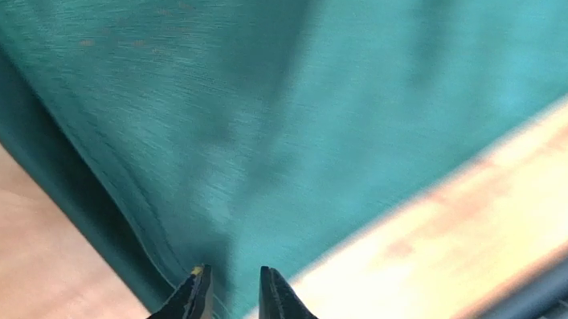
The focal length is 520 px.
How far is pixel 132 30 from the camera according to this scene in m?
0.145

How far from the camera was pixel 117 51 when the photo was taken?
14.5 centimetres

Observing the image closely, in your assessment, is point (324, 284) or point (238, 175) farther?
point (324, 284)

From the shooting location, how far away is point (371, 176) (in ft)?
0.643

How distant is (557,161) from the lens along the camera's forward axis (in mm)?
237

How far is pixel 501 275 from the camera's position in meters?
0.252

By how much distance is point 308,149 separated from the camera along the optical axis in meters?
0.181

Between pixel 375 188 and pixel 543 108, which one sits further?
pixel 543 108

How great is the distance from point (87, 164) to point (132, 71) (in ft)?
0.100

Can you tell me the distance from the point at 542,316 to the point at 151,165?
0.227 metres

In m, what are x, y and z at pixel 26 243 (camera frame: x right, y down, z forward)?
(-0.080, 0.026, 0.154)

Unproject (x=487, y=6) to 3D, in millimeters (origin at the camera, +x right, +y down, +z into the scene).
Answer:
(68, -51, 190)

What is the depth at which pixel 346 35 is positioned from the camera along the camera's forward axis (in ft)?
0.566

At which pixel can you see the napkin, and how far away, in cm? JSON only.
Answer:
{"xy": [199, 66], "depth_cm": 15.6}

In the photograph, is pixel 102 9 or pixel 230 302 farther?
pixel 230 302

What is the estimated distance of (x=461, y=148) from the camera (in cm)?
21.0

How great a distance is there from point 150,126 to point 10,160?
4.2cm
